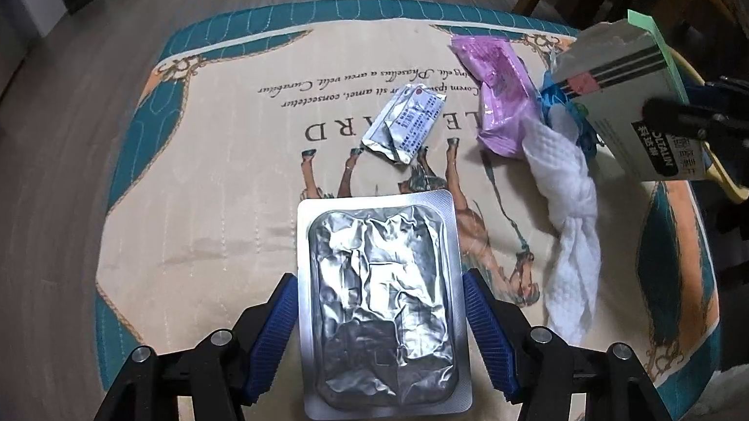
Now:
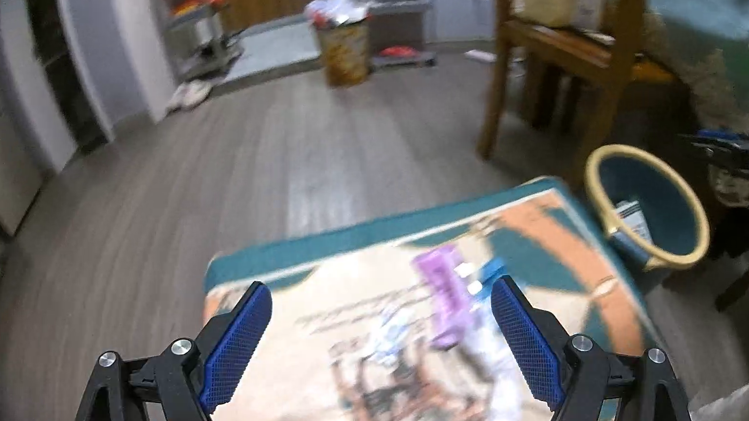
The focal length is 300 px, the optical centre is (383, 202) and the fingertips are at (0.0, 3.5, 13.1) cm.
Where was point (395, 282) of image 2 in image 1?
[422, 60]
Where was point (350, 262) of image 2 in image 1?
[359, 31]
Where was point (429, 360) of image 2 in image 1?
[461, 176]
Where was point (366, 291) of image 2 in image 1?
[377, 64]
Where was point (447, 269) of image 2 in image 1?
[503, 52]
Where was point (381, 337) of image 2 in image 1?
[391, 120]
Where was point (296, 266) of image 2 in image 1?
[278, 29]
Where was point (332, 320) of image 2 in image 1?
[317, 92]
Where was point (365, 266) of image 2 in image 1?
[381, 38]
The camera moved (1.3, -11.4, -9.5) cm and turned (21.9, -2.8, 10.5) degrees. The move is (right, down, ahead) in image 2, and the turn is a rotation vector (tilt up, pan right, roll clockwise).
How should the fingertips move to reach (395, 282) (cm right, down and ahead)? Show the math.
Match in image 1: (422, 60)
Lens distortion: too large to triangulate
Estimated depth: about 31.9 cm
Right of the camera: about 1.3 cm
Down from the camera: about 8.8 cm
From the fingertips = (right, down, depth) - fingertips = (1.3, 8.8, 31.9) - (0.0, 3.5, 13.1) = (1.3, 5.3, 18.8) cm
Between the fingers? no
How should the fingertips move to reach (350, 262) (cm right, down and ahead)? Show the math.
Match in image 1: (359, 31)
Lens distortion: too large to triangulate
Estimated depth: about 33.9 cm
Right of the camera = (x - centre x) * depth / focal length = (350 - 383) * 33.9 / 300 = -3.7 cm
Down from the camera = (y - centre y) * depth / focal length = (262 - 202) * 33.9 / 300 = 6.8 cm
From the fingertips = (right, down, depth) - fingertips = (-3.7, 6.8, 33.9) - (0.0, 3.5, 13.1) = (-3.7, 3.3, 20.8) cm
Between the fingers? no
